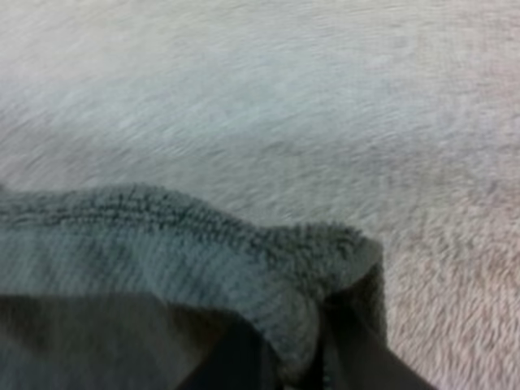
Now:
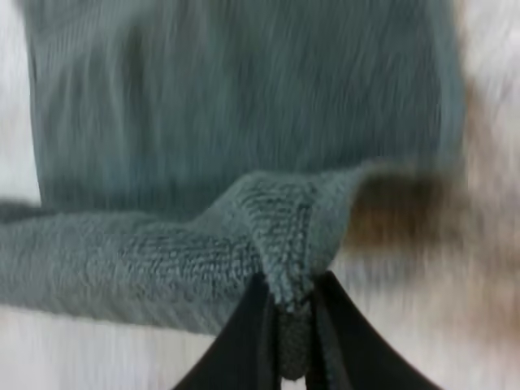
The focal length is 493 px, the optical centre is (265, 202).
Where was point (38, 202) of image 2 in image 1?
out of view
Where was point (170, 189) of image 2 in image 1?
out of view
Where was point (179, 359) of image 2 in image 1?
out of view
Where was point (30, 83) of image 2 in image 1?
out of view
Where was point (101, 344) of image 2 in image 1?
out of view
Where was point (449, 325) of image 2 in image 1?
out of view
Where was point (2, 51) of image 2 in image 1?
out of view
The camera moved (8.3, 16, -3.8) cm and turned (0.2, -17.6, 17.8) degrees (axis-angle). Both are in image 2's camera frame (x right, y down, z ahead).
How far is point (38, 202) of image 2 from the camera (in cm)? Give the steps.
Match in image 1: out of view, so can't triangulate
Estimated depth: about 28.1 cm
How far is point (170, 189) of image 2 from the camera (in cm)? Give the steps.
Match in image 1: out of view, so can't triangulate
Estimated depth: about 18.4 cm
